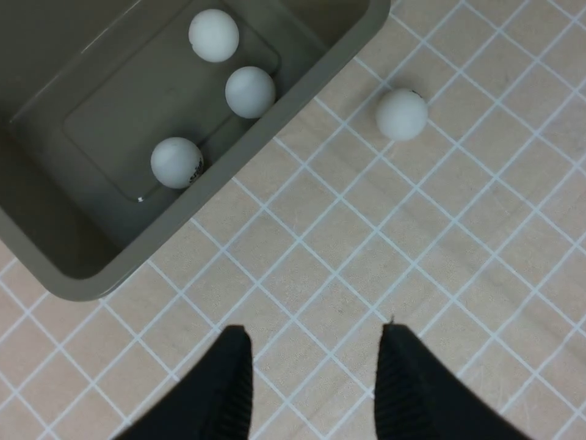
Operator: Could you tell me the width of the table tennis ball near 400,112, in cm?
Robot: I'd put it at 4.0 centimeters.
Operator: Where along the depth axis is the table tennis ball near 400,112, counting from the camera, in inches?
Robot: It's roughly 16.6 inches from the lens.
